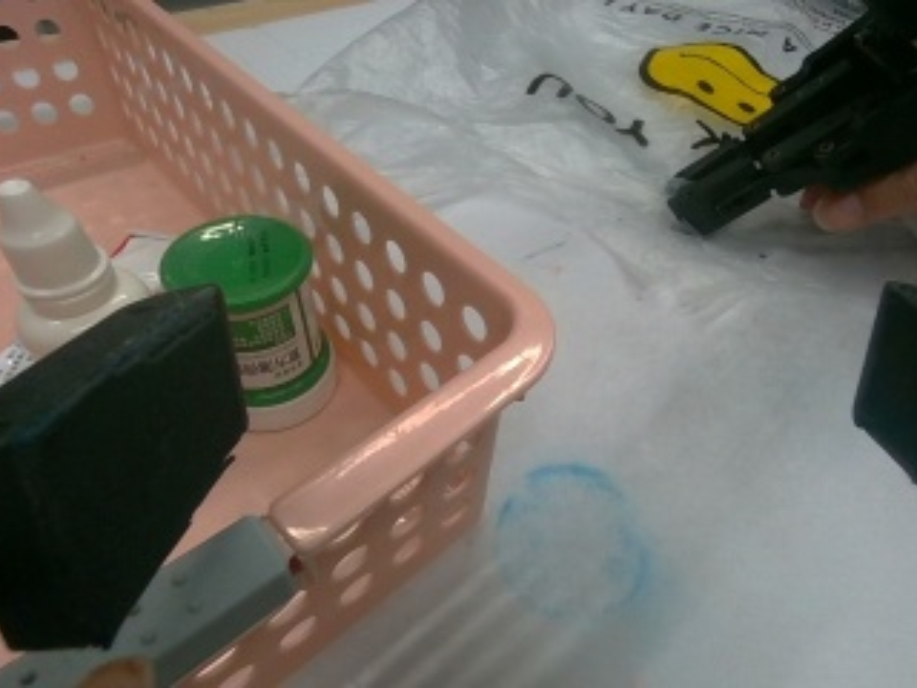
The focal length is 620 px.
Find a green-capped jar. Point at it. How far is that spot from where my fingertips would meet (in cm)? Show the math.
Where the fingertips would meet: at (547, 317), depth ≈ 10.8 cm
Green-capped jar: at (253, 316), depth ≈ 16.4 cm
Ahead = object depth - fingertip depth = 16.4 - 10.8 = 5.6 cm
Right of the fingertips ≈ -7.5 cm
Down from the fingertips ≈ -0.3 cm
Distance = √(ahead² + right² + down²) = √(5.6² + (-7.5)² + (-0.3)²) = 9.4 cm
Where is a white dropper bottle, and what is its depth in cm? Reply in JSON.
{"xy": [53, 268], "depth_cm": 14.2}
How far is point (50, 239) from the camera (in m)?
0.139
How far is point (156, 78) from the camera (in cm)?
23.4
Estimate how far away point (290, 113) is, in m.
0.174
